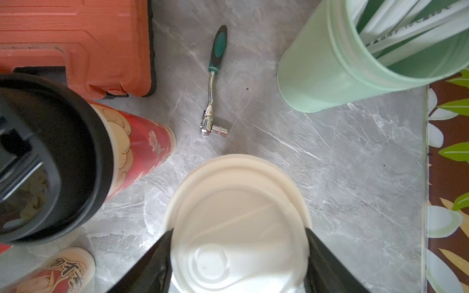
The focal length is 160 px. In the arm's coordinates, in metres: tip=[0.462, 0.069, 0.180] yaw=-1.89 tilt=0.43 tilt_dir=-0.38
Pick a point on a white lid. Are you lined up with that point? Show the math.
White lid: at (237, 215)
Where the gripper would land: (234, 239)
Offset right in the picture ≈ 0.000 m
Offset up in the picture ≈ 0.019 m
Picture right, in the arm's axes = (cos(yaw), sin(yaw)) = (cos(-1.89), sin(-1.89)) = (-0.314, -0.949)
Picture up, in the arm's axes = (-sin(yaw), cos(yaw)) = (0.949, -0.314)
Move = offset right × picture right + offset up × picture up = 0.000 × (-0.314, -0.949) + 0.019 × (0.949, -0.314) = (0.018, -0.006) m
Goal = tip + move = (0.462, 0.069) + (0.018, -0.006) = (0.480, 0.063) m
Length of the move = √(0.018² + (-0.006)²) = 0.019 m
Lined up (within 0.02 m)? 0.019 < 0.02, so yes
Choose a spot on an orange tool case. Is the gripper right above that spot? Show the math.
Orange tool case: at (93, 37)
Where the gripper would land: (234, 239)
Offset right in the picture ≈ -0.165 m
Offset up in the picture ≈ 0.165 m
Picture right, in the arm's axes = (cos(yaw), sin(yaw)) = (cos(-1.89), sin(-1.89)) = (-0.314, -0.949)
Picture up, in the arm's axes = (-sin(yaw), cos(yaw)) = (0.949, -0.314)
Move = offset right × picture right + offset up × picture up = -0.165 × (-0.314, -0.949) + 0.165 × (0.949, -0.314) = (0.208, 0.105) m
Goal = tip + move = (0.462, 0.069) + (0.208, 0.105) = (0.670, 0.174) m
Length of the move = √(0.208² + 0.105²) = 0.233 m
Lined up (within 0.02 m)? 0.233 ≥ 0.02, so no
